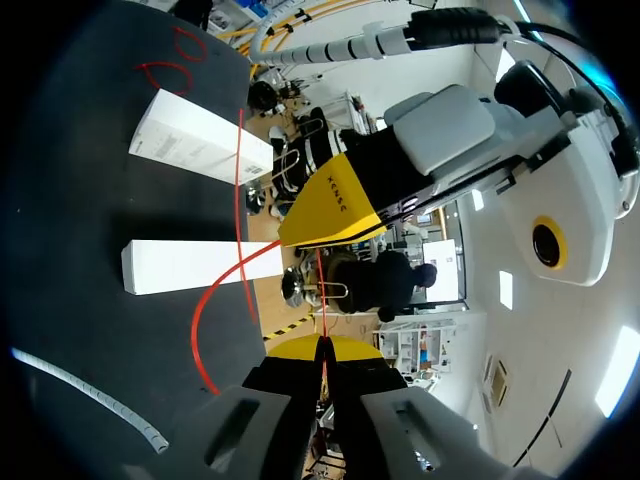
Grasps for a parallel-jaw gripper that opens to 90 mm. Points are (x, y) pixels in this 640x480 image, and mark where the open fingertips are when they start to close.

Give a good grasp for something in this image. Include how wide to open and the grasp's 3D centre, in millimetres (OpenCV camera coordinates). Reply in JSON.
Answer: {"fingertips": [[252, 262], [265, 239]], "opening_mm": 30, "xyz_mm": [-62, 5, 192]}

